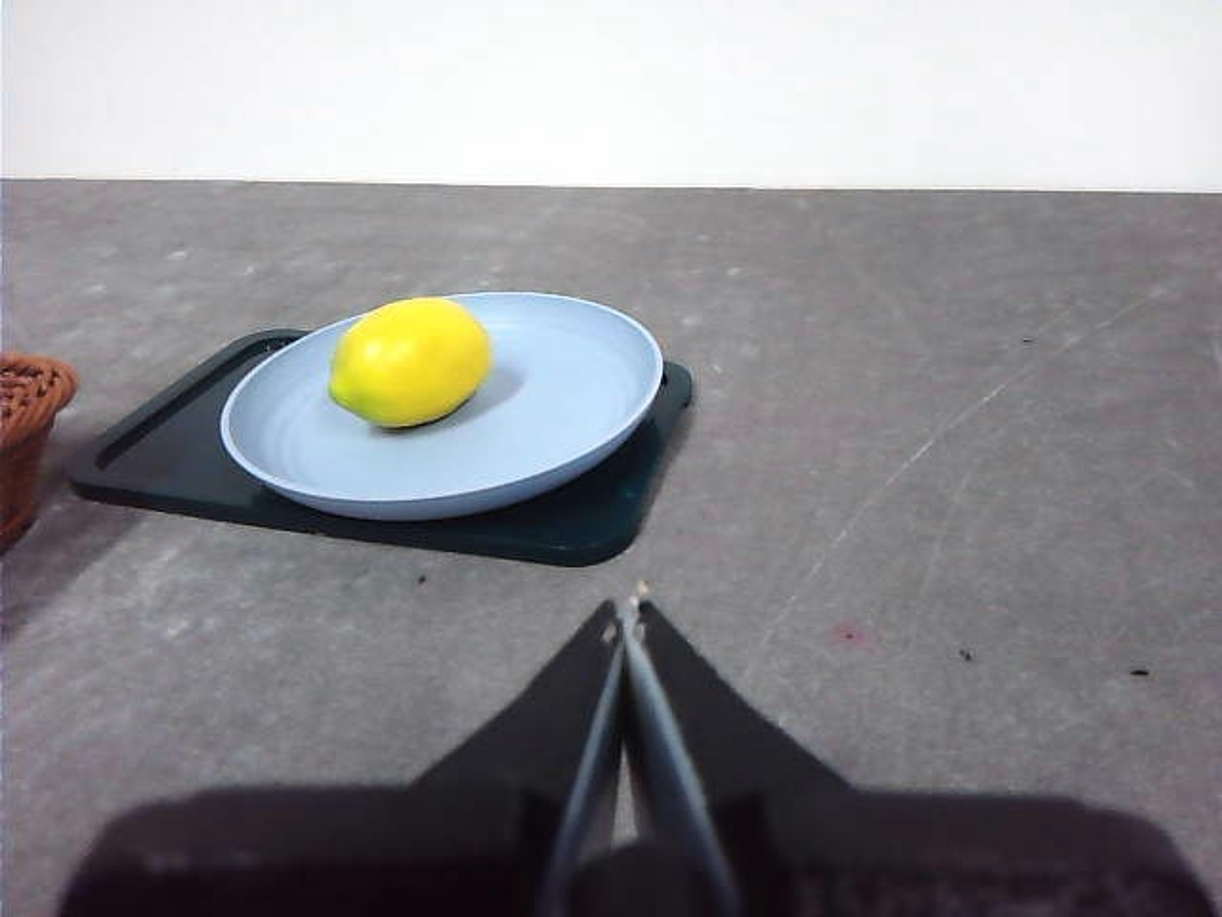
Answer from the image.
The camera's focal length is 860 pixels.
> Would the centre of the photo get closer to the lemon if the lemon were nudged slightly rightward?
Yes
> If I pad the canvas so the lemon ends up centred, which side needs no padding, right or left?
Right
